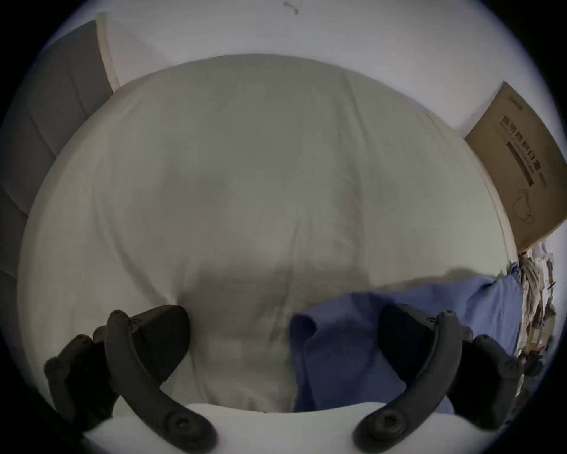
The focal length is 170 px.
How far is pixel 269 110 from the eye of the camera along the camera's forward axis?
131mm

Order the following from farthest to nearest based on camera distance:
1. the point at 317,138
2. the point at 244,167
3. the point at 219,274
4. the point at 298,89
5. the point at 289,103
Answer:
the point at 298,89, the point at 289,103, the point at 317,138, the point at 244,167, the point at 219,274

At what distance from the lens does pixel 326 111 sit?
144 mm

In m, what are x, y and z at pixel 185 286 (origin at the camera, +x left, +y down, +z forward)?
(0.049, 0.029, 0.071)

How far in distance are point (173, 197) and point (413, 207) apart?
0.168 meters

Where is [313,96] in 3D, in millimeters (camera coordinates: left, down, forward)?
(-36, -158, 160)

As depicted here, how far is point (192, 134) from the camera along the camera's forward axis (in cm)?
10.8

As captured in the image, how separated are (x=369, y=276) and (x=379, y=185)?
0.224ft

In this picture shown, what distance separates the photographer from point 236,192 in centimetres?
9.0

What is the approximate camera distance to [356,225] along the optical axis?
0.299 ft

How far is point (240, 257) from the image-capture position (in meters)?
0.079

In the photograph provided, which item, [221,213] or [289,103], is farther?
[289,103]

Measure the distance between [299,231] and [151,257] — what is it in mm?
80

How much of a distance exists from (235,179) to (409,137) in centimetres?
22.6

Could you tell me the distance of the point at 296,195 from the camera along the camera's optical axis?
0.094 m

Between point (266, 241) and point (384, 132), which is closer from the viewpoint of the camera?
point (266, 241)

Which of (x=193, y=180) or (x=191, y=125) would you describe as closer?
(x=193, y=180)

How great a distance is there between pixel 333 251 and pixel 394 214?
0.188 feet

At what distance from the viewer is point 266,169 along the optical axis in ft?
0.326

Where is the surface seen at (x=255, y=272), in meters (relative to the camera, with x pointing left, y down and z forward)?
(0.014, 0.021, 0.079)

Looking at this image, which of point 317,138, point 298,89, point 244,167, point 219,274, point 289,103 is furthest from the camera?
point 298,89

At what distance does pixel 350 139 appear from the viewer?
127 millimetres

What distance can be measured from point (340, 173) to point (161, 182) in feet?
0.388
